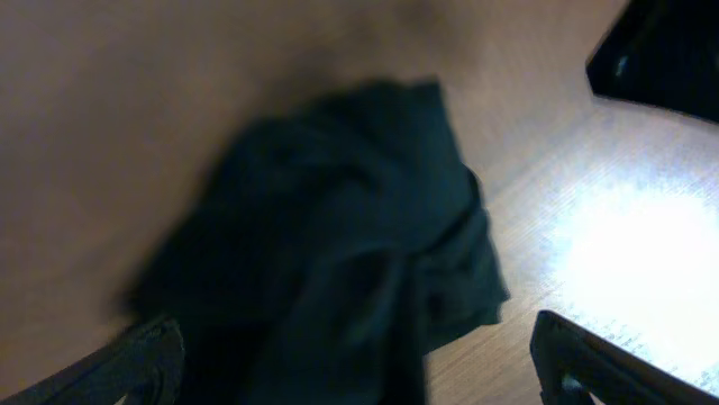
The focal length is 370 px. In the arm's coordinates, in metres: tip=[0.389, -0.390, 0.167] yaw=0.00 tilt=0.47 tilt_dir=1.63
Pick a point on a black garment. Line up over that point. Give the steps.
Black garment: at (322, 273)
Going straight down, the gripper lands at: (365, 262)
Offset right in the image ≈ -0.025 m
Offset up in the image ≈ -0.008 m
Image right, in the arm's axes = (cos(yaw), sin(yaw)) = (cos(0.00), sin(0.00)) = (1.000, 0.000)
Image up, in the arm's axes = (-sin(yaw), cos(yaw)) = (0.000, 1.000)
Move = offset right * image right + offset up * image up = -0.025 * (1.000, 0.000) + (-0.008) * (0.000, 1.000) = (-0.025, -0.008) m
Goal = tip + move = (0.389, -0.390) + (-0.025, -0.008) = (0.364, -0.398) m
Distance to move = sqrt((-0.025)^2 + (-0.008)^2) = 0.026 m
Lined up before moving (within 0.02 m)? 0.026 >= 0.02, so no
